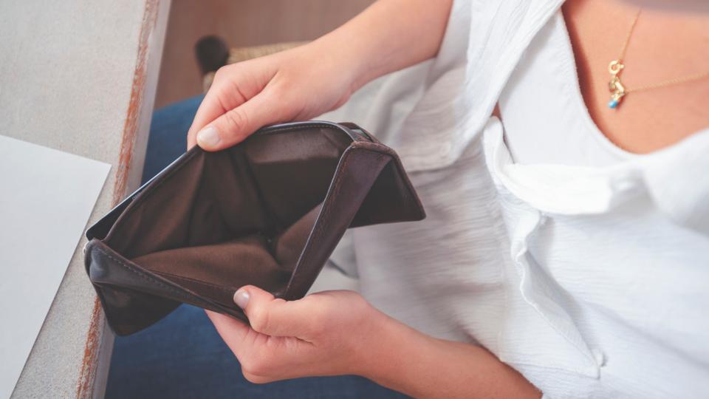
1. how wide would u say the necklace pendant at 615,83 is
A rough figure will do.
1 cm.
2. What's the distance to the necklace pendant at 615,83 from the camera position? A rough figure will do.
39 cm.
